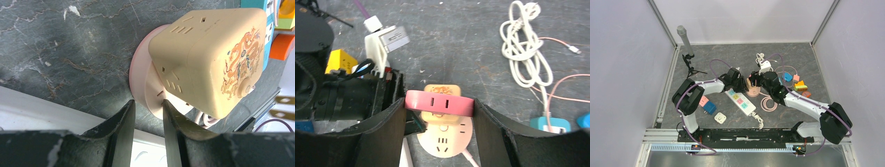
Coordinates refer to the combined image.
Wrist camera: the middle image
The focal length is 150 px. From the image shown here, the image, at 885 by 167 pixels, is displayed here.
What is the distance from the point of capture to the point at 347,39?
396 mm

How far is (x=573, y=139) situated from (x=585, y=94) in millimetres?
340

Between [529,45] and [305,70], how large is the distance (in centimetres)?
34.0

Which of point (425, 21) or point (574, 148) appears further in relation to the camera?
point (425, 21)

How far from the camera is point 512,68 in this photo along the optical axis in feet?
0.98

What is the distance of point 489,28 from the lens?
35.5 centimetres

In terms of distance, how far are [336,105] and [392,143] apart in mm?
105

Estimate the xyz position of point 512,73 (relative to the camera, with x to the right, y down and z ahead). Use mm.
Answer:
(142, -22, 301)

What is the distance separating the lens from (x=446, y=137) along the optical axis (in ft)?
0.85

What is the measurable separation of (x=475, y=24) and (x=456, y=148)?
0.28 meters

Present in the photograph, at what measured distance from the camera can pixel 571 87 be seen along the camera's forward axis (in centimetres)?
29.0

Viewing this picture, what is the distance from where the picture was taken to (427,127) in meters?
0.27

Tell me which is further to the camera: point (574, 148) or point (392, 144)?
point (392, 144)

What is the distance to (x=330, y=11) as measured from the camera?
0.44 meters

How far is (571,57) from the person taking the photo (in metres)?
0.31

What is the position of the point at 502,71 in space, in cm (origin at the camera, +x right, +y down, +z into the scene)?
(12.9, -2.6, 31.6)

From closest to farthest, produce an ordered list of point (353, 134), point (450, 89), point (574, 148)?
point (574, 148), point (353, 134), point (450, 89)
